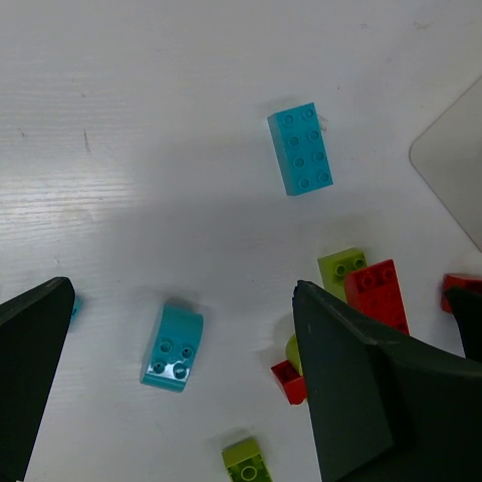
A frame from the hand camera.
Operator: If the long cyan brick at pixel (302,150) were turned to face toward the curved cyan brick at pixel (175,346), which way would it face in the image, right or left?
Robot: Left
Operator: If sunlight bounced off a mirror at the long cyan brick at pixel (302,150) and landed on the curved cyan brick at pixel (175,346), which way in the frame would the reflected light travel, right or left?
Robot: Left
